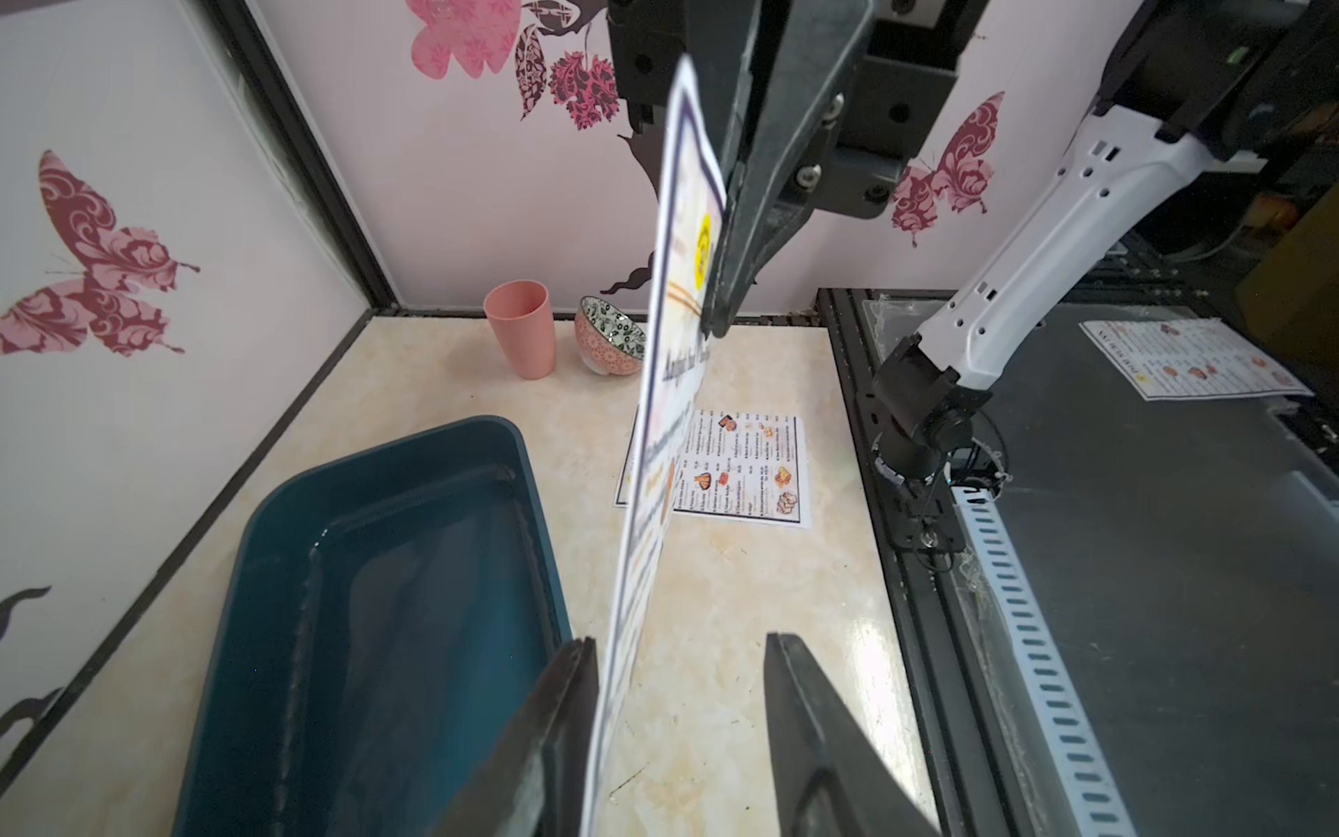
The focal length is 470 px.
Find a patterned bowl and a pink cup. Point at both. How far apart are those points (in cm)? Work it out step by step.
Patterned bowl: pixel (616, 353), depth ≈ 57.8 cm
Pink cup: pixel (532, 321), depth ≈ 57.6 cm
Offset across the image ≈ 10.9 cm
Depth offset = 57.8 - 57.6 = 0.2 cm
Straight-line distance = √(offset across the image² + depth offset²) = √(10.9² + 0.2²) = 10.9 cm
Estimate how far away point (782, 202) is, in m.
0.15
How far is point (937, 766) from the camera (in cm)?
35.6
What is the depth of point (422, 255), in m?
0.76
